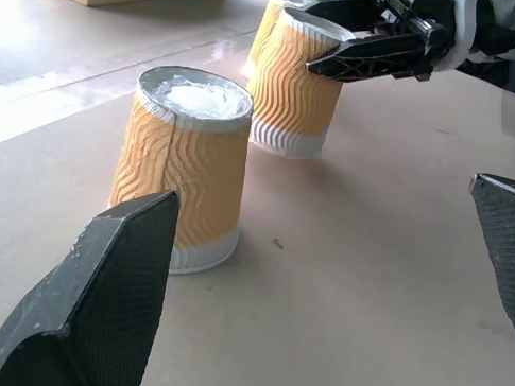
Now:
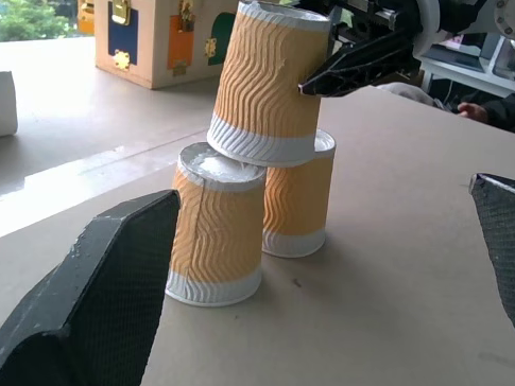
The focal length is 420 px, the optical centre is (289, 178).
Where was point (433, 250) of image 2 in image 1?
[420, 203]
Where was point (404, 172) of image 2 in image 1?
[380, 116]
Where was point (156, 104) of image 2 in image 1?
[94, 24]
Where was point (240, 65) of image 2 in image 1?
moved
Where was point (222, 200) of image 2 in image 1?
[199, 144]
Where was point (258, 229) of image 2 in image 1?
[239, 178]
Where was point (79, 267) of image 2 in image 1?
on the gripper
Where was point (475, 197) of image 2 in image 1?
on the gripper
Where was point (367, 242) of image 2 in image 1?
[352, 193]
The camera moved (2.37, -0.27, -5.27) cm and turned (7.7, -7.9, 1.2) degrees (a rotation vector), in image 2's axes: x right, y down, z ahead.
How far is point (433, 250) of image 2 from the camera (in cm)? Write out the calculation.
In image 1: (420, 203)
Lens distortion: small
With the camera's turn undone = (420, 203) rotated by (-7.7, 7.9, -1.2) degrees = (491, 260)
Parallax in x = 491 - 433 = 58 px
Pixels from centre = 491 - 289 = 202 px
Depth = (focal length * move right - pixels from centre * move ahead) / parallax = (420 * 2.37 - 202 * (-5.27)) / 58 = (995.4 - (-1064.54)) / 58 = 2059.94 / 58 = 35.5 cm
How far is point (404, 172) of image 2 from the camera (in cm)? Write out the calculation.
In image 1: (380, 116)
Lens distortion: small
With the camera's turn undone = (380, 116) rotated by (-7.7, 7.9, -1.2) degrees = (441, 169)
Parallax in x = 441 - 404 = 37 px
Pixels from centre = 441 - 289 = 152 px
Depth = (focal length * move right - pixels from centre * move ahead) / parallax = (420 * 2.37 - 152 * (-5.27)) / 37 = (995.4 - (-801.04)) / 37 = 1796.44 / 37 = 48.6 cm
